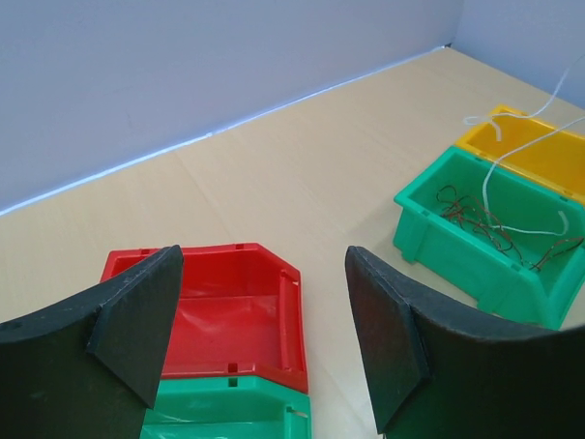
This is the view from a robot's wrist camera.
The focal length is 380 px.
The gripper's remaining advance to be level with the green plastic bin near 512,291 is 2.9 inches.
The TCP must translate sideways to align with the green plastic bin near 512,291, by 8.5 inches right.
